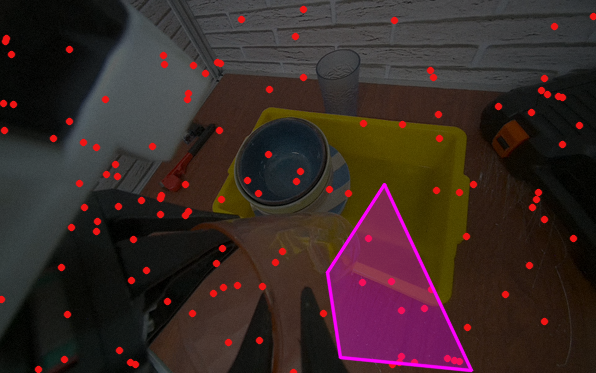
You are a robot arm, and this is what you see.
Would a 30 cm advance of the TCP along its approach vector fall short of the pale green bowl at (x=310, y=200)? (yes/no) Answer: no
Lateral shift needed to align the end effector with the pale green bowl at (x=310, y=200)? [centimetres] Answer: right: 3.8 cm
